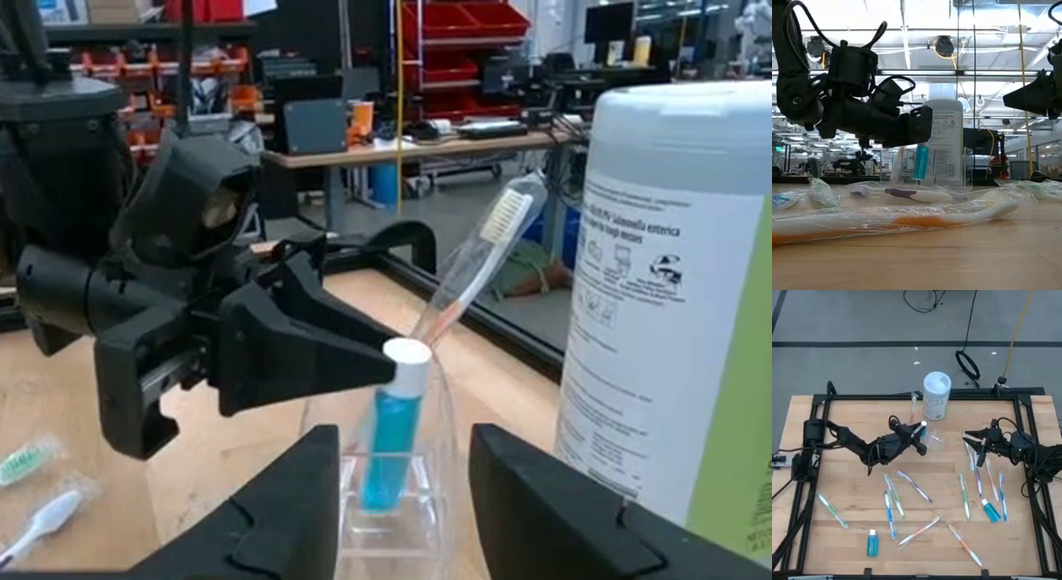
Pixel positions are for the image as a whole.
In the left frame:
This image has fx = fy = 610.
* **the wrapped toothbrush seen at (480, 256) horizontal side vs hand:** right
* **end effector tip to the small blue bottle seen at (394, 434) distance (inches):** 7.2
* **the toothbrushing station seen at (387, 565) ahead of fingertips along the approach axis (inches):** 5.7
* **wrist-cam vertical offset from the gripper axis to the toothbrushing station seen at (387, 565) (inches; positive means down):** +5.9
